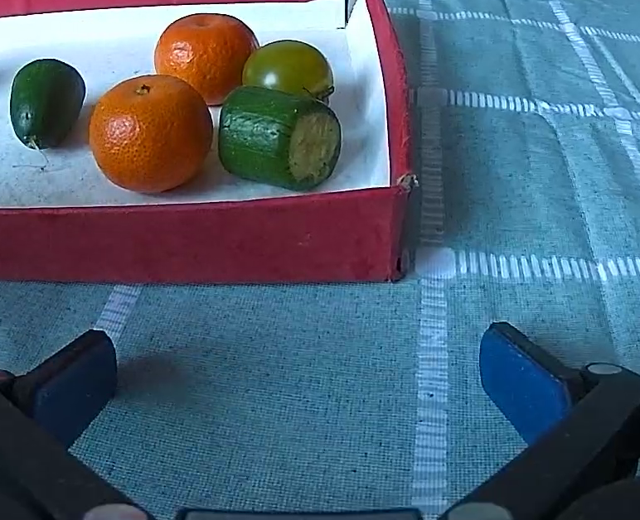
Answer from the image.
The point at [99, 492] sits 6.3 centimetres from the camera.
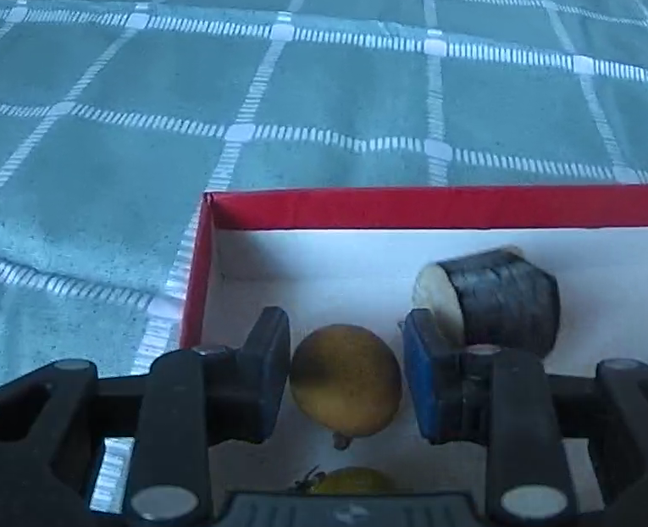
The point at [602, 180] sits 26.0 centimetres from the camera.
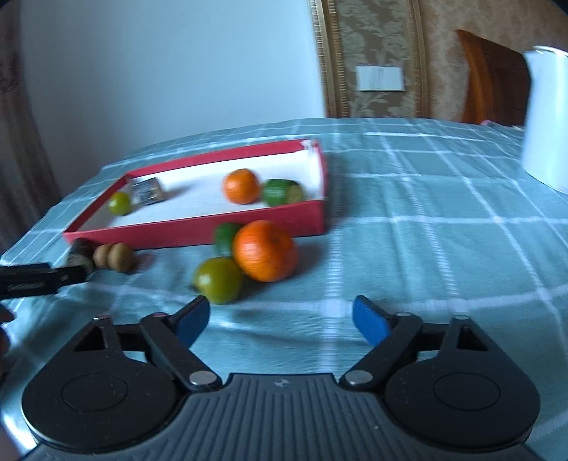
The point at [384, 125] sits 51.6 centimetres from the camera.
